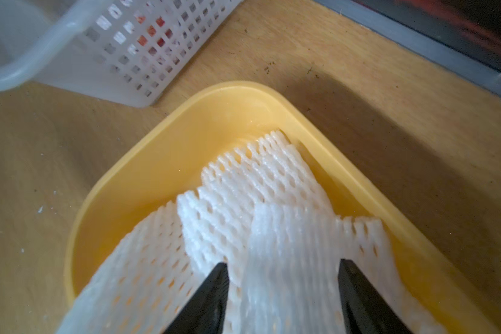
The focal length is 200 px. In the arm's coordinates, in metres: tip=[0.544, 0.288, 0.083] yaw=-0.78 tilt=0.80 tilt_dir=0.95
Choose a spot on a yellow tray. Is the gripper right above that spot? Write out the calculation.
Yellow tray: at (237, 86)
Where the gripper would land: (294, 255)
Gap right in the image ≈ -0.030 m
Gap up in the image ≈ 0.100 m
Image right, in the arm's axes = (cos(yaw), sin(yaw)) = (cos(-0.78), sin(-0.78)) = (0.711, -0.703)
Image up, in the arm's axes = (-sin(yaw), cos(yaw)) = (0.703, 0.711)
Move = gap right * image right + gap up * image up = -0.030 * (0.711, -0.703) + 0.100 * (0.703, 0.711) = (0.049, 0.092) m
Target = tip + move = (0.544, 0.288) + (0.049, 0.092) = (0.593, 0.380) m
Distance to move = sqrt(0.049^2 + 0.092^2) = 0.104 m
Lined up (within 0.02 m)? 0.104 >= 0.02, so no
